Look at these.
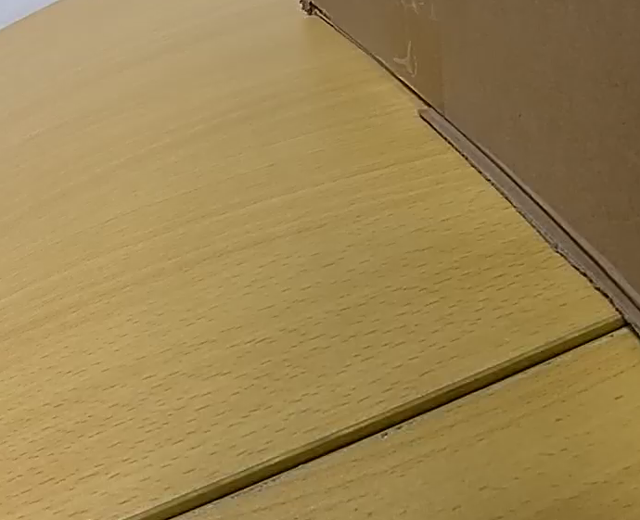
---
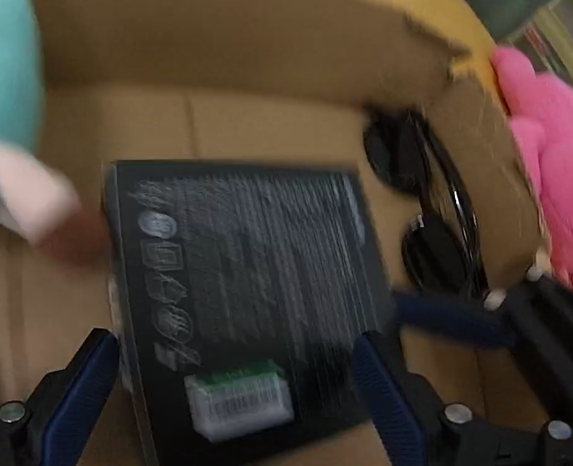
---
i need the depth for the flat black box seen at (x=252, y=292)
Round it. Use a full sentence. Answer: The depth of the flat black box seen at (x=252, y=292) is 11 cm.
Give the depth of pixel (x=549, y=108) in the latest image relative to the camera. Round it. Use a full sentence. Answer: Pixel (x=549, y=108) in the latest image sits 34 cm from the camera.
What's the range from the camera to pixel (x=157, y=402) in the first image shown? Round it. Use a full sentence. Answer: Seen from the camera, pixel (x=157, y=402) in the first image shown lies at a depth of 14 cm.
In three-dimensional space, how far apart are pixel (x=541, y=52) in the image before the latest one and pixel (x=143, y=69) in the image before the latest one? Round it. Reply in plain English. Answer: Straight-line distance, pixel (x=541, y=52) in the image before the latest one to pixel (x=143, y=69) in the image before the latest one: 26 cm.
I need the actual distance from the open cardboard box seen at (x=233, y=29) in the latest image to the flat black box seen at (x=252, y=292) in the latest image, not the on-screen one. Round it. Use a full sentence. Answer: Taking depth into account, the open cardboard box seen at (x=233, y=29) in the latest image and the flat black box seen at (x=252, y=292) in the latest image are 13 cm apart.
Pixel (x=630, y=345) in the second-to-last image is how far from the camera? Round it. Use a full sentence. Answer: Along the camera's viewing axis, pixel (x=630, y=345) in the second-to-last image is 12 cm out.
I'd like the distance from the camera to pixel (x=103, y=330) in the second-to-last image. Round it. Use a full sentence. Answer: Seen from the camera, pixel (x=103, y=330) in the second-to-last image lies at a depth of 16 cm.
